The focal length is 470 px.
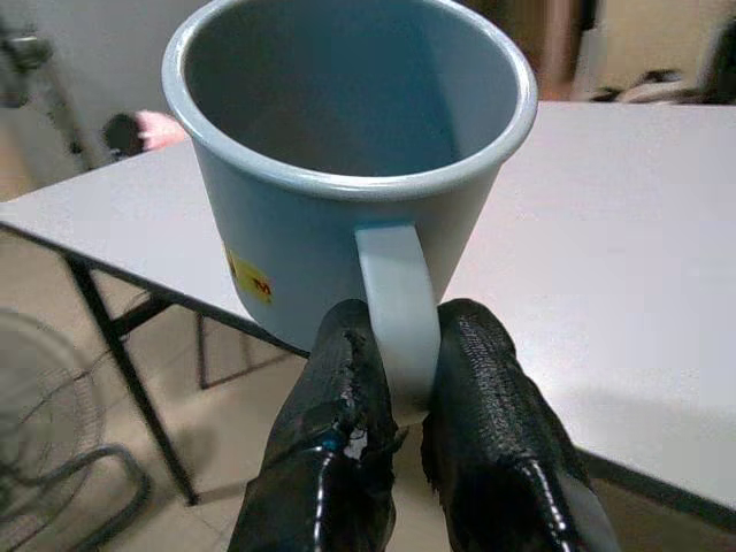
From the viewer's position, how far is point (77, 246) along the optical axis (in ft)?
1.481

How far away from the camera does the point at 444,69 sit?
12.9 centimetres

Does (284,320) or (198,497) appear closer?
(284,320)

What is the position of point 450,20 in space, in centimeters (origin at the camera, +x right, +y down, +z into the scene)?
(2.2, -6.5, 12.1)

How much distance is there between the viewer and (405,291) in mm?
78

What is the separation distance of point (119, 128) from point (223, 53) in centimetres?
107.6

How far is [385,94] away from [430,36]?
0.022 meters

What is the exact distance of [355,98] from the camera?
144mm

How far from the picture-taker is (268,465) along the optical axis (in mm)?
62

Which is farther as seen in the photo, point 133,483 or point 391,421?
point 133,483

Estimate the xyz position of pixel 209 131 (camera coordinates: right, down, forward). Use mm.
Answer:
(-29, -25, 85)

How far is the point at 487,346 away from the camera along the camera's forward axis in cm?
7.0

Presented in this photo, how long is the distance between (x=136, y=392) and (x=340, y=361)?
82.4 cm

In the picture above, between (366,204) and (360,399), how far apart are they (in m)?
0.036

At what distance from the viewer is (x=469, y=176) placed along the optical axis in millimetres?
86

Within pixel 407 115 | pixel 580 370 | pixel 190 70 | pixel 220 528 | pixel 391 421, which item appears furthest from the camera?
pixel 220 528

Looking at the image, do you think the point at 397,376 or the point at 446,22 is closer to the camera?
the point at 397,376

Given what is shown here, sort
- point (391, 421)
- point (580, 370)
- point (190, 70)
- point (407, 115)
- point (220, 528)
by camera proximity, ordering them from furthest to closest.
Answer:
point (220, 528)
point (580, 370)
point (407, 115)
point (190, 70)
point (391, 421)

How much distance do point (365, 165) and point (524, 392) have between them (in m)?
0.117

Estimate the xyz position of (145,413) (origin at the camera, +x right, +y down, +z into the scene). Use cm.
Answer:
(-38.1, 24.6, 79.8)

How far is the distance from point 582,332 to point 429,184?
0.225m

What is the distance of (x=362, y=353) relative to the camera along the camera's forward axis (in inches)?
2.72

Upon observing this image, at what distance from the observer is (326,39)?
13.1cm
